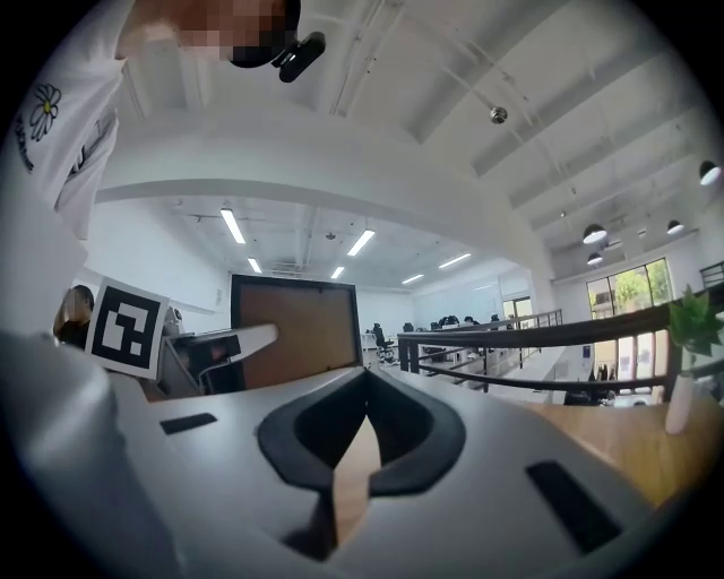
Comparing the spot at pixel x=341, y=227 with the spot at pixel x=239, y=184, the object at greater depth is the spot at pixel x=341, y=227.
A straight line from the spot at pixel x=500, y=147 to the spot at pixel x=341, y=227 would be 374cm long.
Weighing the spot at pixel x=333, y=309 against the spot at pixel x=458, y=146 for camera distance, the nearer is the spot at pixel x=333, y=309.
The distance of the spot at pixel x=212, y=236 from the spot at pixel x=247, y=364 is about 527cm.
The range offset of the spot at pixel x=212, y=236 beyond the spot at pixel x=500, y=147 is 145cm.
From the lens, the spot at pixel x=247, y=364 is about 15cm away.
